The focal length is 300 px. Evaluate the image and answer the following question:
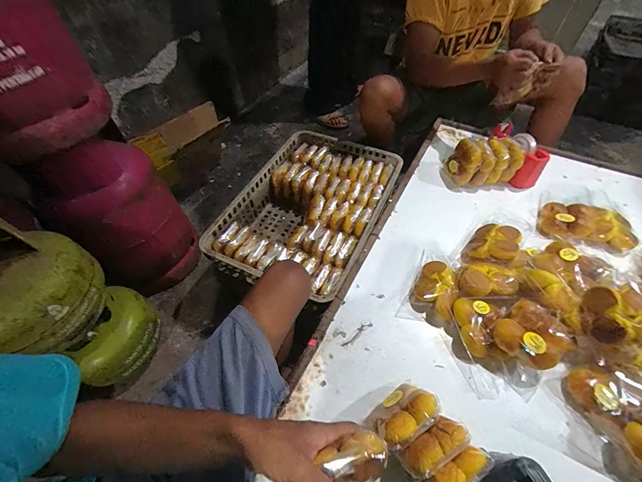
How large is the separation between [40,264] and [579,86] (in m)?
1.445

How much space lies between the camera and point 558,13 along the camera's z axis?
4.209ft

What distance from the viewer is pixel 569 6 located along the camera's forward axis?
49.57 inches

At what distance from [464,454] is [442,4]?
3.642ft

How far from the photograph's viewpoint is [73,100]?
1.832 ft

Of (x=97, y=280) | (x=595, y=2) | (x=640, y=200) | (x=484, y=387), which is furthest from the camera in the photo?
(x=595, y=2)

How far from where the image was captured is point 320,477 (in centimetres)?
30.4

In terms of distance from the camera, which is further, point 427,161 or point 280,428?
point 427,161

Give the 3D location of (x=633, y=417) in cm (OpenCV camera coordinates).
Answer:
(51.3, 28.9, 48.5)

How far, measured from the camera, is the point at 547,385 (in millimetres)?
570

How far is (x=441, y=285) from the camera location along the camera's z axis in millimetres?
648

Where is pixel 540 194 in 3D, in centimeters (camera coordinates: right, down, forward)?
(65.7, -13.8, 88.2)

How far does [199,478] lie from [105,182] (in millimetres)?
661

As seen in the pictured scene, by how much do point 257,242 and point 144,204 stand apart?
0.331 meters

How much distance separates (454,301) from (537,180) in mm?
564

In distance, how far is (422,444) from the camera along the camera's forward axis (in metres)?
0.450

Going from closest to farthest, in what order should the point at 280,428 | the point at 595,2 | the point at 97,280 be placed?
the point at 280,428 < the point at 97,280 < the point at 595,2

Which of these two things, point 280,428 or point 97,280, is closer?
point 280,428

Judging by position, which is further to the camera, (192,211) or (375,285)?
(192,211)

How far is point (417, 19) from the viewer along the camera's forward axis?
93.5 cm

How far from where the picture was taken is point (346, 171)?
40.48 inches

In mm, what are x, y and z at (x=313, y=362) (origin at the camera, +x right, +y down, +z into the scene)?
(-16, 250, 609)

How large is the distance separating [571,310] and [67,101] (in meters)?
1.045
